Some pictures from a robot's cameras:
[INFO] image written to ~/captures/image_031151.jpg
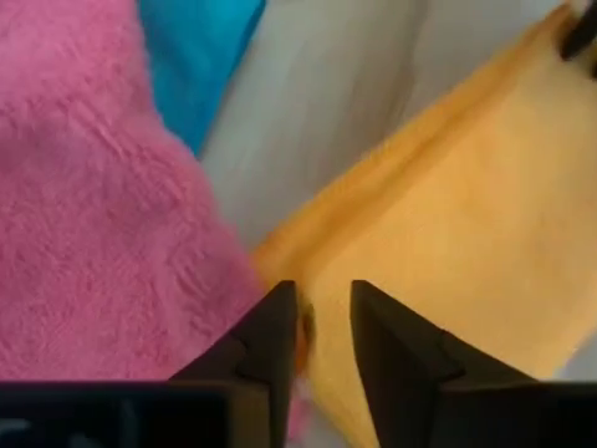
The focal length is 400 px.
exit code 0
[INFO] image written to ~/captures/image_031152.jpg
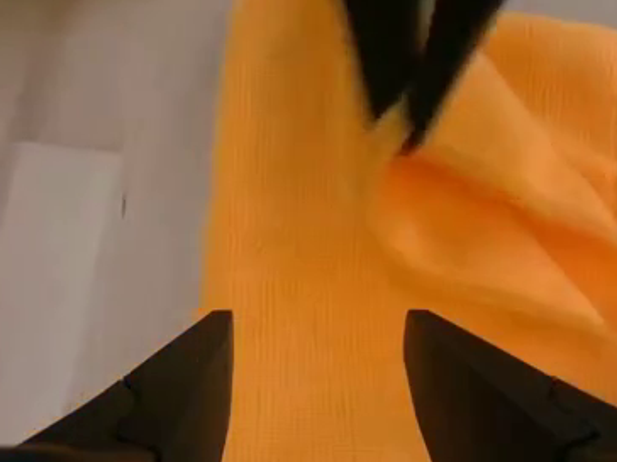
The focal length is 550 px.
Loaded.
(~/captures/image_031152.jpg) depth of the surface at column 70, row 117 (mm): 210
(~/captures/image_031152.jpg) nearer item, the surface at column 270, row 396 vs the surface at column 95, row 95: surface at column 270, row 396
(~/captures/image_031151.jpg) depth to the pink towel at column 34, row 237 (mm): 101
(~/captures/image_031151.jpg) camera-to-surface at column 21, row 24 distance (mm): 91
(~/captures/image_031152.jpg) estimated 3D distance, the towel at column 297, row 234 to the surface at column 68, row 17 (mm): 134
